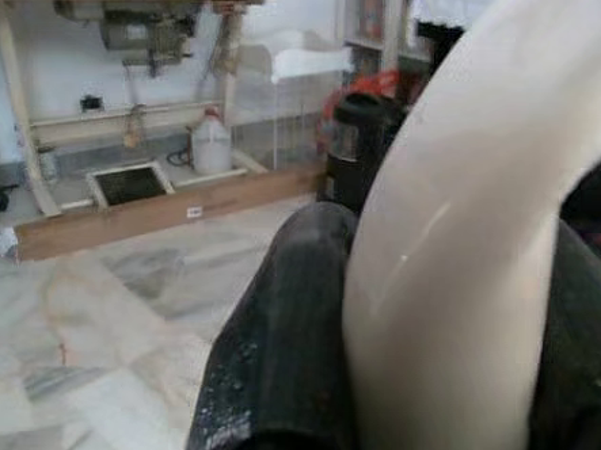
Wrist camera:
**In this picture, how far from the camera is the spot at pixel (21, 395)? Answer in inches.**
The camera is 43.0 in from the spot at pixel (21, 395).

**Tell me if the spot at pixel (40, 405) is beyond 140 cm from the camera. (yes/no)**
no

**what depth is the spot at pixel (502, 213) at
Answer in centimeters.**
That's 6.9 cm.

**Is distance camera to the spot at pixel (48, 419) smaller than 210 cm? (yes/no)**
yes

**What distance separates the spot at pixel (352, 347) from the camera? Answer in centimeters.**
About 6.1 cm from the camera.

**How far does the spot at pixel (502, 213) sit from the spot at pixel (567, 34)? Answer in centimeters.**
Approximately 2.4 cm.

